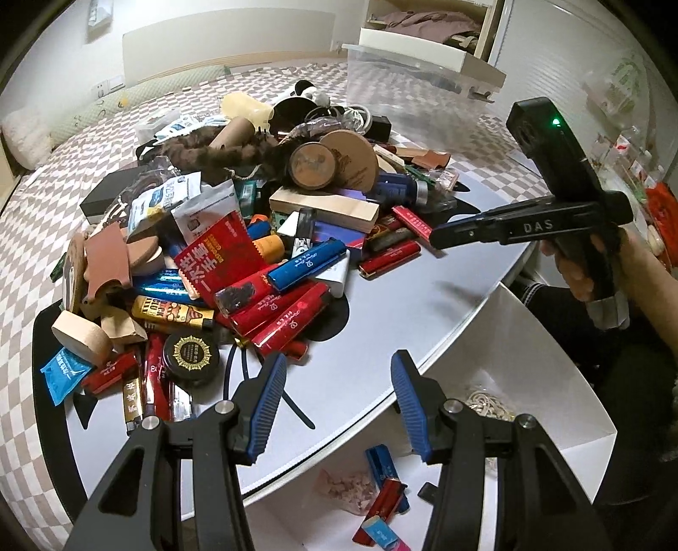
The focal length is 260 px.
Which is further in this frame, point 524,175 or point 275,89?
point 275,89

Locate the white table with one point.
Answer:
[380, 305]

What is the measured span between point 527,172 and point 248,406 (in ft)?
2.700

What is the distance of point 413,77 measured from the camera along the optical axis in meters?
0.352

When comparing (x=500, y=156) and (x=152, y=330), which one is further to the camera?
(x=500, y=156)

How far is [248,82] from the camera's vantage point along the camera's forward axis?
0.793m

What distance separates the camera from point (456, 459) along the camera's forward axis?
51mm

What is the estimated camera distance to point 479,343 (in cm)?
23.5

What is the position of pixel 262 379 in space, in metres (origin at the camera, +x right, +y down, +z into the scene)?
(-0.028, 0.034, 0.090)

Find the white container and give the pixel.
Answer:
(564, 360)

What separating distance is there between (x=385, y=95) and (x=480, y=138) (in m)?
0.401

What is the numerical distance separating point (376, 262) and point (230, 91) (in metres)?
0.979

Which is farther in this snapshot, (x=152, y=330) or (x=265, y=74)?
(x=265, y=74)

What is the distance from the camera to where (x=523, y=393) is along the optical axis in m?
0.205

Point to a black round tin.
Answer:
(190,356)

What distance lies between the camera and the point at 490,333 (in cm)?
22.2

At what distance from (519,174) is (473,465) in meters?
0.734

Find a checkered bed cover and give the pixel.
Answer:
[76,178]

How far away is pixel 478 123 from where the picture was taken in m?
0.735

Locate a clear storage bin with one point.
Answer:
[406,72]

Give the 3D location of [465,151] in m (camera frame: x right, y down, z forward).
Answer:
(0.337, -0.359, 0.546)

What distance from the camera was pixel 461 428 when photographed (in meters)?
0.060
